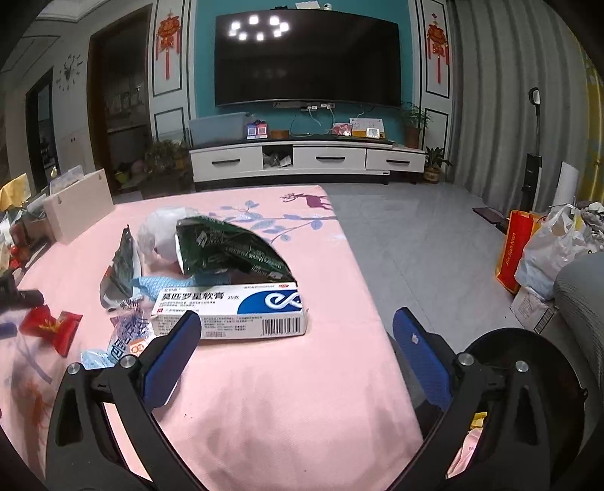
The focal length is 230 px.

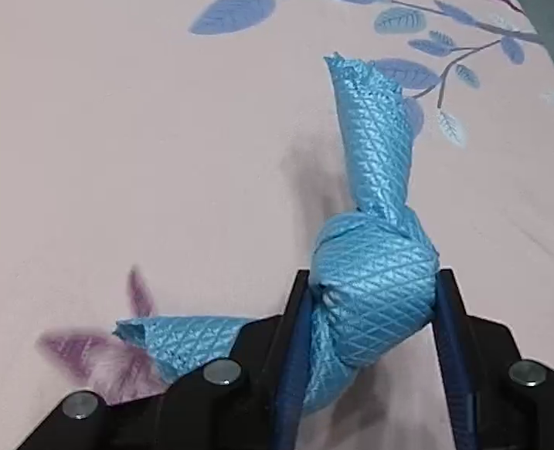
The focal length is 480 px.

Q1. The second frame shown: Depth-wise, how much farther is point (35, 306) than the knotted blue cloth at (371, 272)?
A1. 5.2cm

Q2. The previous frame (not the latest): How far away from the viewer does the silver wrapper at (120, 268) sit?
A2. 22.3cm

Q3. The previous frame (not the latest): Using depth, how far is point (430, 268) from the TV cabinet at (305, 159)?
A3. 126.2cm

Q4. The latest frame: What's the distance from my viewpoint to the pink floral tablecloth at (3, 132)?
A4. 18.6cm

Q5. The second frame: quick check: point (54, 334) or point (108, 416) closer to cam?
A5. Point (108, 416)

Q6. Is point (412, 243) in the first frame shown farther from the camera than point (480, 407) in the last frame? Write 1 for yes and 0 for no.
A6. 1

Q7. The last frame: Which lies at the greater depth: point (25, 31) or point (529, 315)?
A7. Point (25, 31)

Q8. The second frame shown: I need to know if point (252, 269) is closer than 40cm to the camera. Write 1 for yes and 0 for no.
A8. 1

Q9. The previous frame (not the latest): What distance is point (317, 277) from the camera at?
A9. 25.7cm

